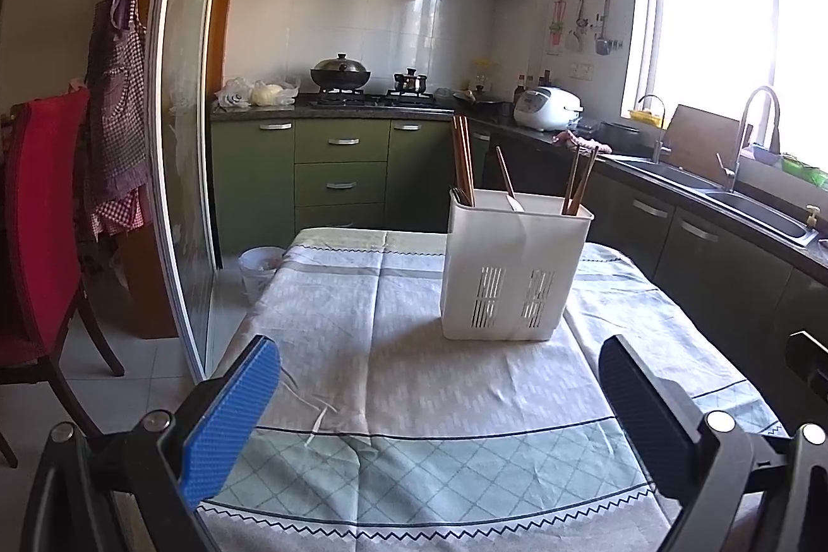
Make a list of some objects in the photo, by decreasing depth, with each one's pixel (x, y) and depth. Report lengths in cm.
1. small cooking pot: [412, 82], 206.6 cm
2. small cooking pot: [340, 72], 179.1 cm
3. white rice cooker: [546, 108], 167.5 cm
4. white trash bin: [258, 266], 159.7 cm
5. wooden cutting board: [694, 136], 131.1 cm
6. stainless steel sink: [677, 175], 128.3 cm
7. white dish rack: [508, 275], 38.7 cm

